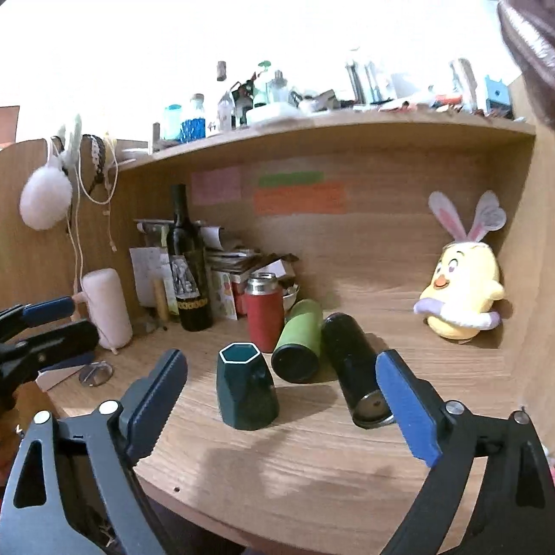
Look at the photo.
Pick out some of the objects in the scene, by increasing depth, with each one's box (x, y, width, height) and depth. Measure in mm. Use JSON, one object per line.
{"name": "green tumbler", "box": [216, 343, 63, 87], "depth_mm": 264}
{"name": "black tumbler", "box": [321, 313, 73, 116], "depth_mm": 335}
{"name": "green tumbler", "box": [271, 299, 51, 84], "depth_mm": 342}
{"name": "yellow plush toy", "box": [414, 191, 92, 151], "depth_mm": 352}
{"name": "blue glass jar", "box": [179, 93, 27, 50], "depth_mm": 390}
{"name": "red thermos", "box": [243, 272, 41, 81], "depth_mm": 403}
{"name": "white cylindrical speaker", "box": [82, 268, 51, 81], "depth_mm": 406}
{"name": "blue glass jar", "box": [161, 104, 21, 36], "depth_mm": 473}
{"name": "dark wine bottle", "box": [167, 184, 45, 147], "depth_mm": 473}

